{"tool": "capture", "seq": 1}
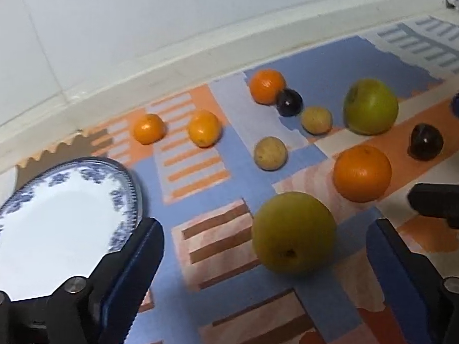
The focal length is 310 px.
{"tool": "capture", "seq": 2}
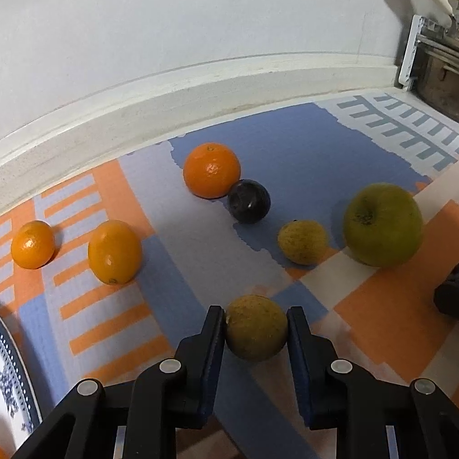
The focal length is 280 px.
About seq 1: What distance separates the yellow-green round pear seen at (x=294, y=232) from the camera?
The yellow-green round pear seen at (x=294, y=232) appears at a camera distance of 15.7 centimetres.

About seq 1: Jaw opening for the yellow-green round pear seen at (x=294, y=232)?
Measured across, the yellow-green round pear seen at (x=294, y=232) comes to 4.7 centimetres.

